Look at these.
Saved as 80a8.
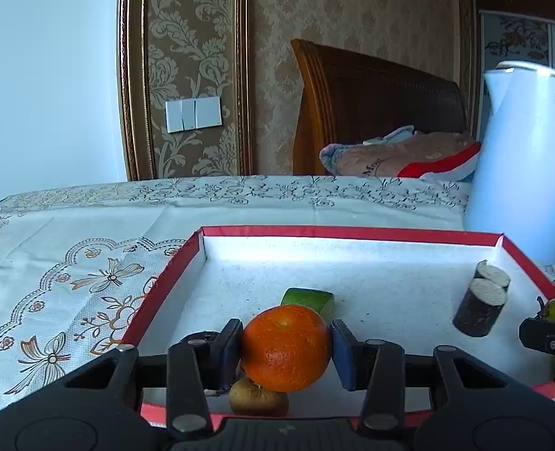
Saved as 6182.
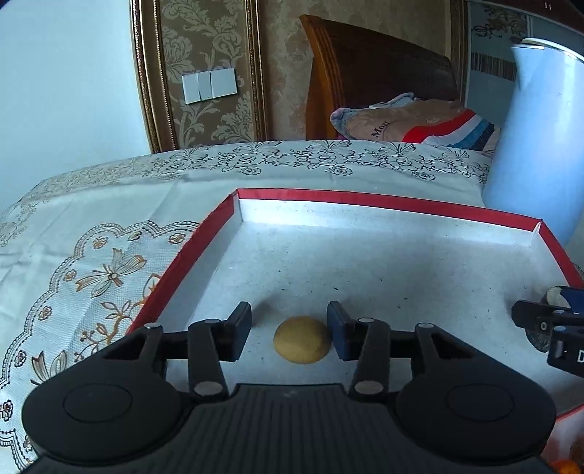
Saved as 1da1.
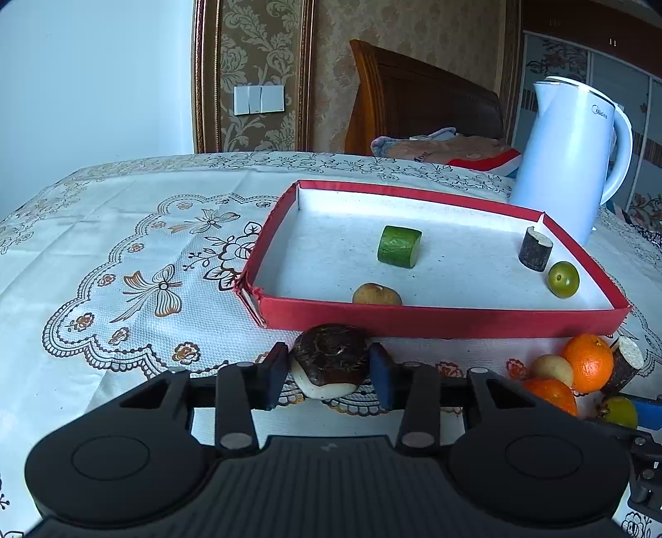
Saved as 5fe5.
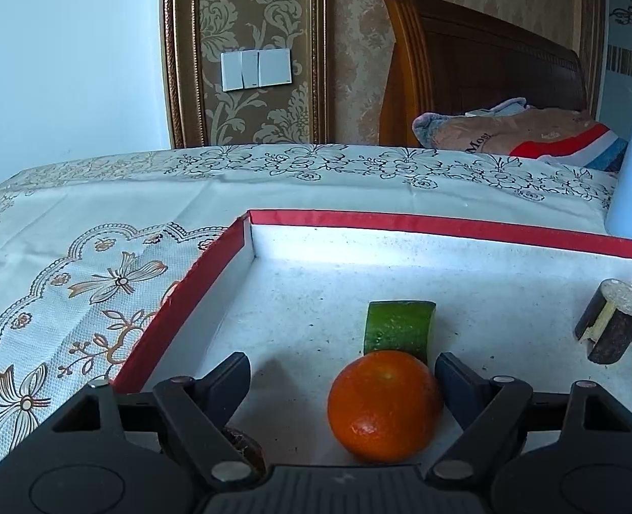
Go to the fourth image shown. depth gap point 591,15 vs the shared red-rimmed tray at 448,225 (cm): 155.6
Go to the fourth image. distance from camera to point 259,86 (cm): 81.7
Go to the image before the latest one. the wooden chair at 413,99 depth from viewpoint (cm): 121.8
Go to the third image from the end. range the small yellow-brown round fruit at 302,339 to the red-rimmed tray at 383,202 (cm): 15.1
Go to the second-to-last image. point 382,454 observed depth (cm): 5.6
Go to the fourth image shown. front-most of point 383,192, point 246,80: point 383,192
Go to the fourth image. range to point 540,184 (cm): 39.1
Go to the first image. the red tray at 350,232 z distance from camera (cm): 30.4
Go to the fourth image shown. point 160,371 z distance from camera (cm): 15.2
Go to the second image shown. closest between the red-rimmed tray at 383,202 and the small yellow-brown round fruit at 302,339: small yellow-brown round fruit
